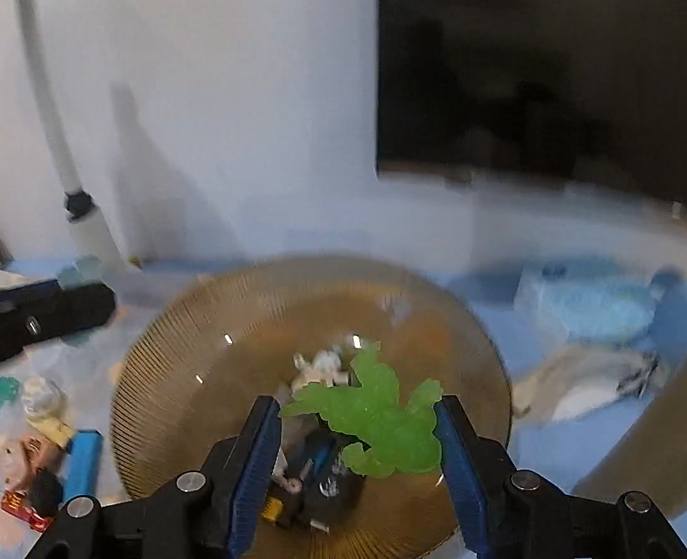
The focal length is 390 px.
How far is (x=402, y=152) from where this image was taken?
27.0cm

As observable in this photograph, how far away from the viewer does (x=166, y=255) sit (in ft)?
1.587

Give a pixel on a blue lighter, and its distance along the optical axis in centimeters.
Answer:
[82, 462], 24.5 centimeters

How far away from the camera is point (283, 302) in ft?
1.099

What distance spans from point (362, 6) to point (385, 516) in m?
0.405

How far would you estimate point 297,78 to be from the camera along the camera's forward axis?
1.105ft

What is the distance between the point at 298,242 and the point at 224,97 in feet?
0.609

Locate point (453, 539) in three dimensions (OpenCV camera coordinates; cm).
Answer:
(7.4, 17.4, 21.3)

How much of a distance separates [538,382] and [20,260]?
80.1 centimetres

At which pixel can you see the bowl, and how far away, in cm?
[171, 364], 28.5 cm

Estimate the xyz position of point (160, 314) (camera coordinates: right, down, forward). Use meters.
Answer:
(-0.148, 0.027, 0.291)

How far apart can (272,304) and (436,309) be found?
13.9 centimetres

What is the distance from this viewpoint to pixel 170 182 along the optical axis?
419 mm

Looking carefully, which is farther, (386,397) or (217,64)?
(217,64)

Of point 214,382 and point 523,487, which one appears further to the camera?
point 214,382

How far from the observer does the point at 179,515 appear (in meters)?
0.061

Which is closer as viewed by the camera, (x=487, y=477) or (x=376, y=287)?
(x=487, y=477)

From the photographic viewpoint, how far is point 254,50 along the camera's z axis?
0.322 metres

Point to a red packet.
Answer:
[22,506]

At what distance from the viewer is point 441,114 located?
24.8 centimetres
